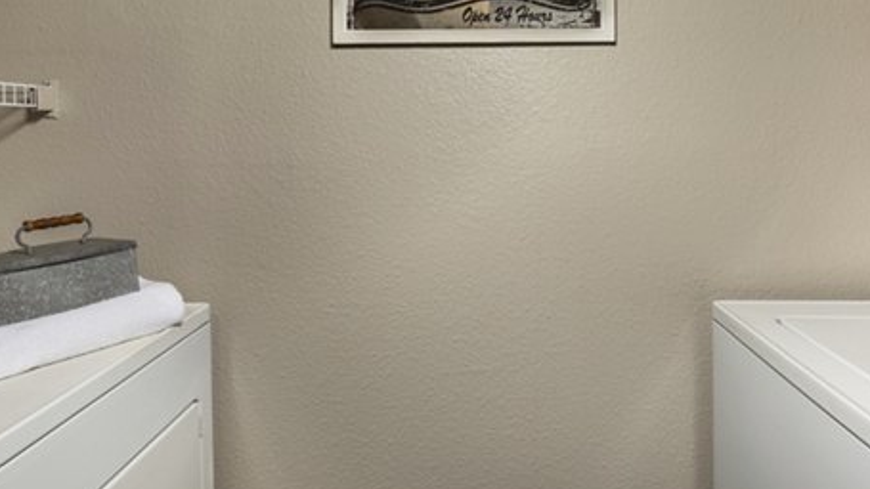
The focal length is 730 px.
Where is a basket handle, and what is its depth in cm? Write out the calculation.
Pixel: (52, 224)
Edges: (14, 233), (88, 220)
Size in the image = sqrt((88 - 14)**2 + (233 - 220)**2) = 75 px
Real size ~ 14.2 cm
Distance from the camera = focal length * real size / size in the image = 730 * 14.2 / 75 = 138.2 cm
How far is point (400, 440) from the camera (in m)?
1.669
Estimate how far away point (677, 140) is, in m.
1.660
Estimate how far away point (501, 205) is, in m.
1.672
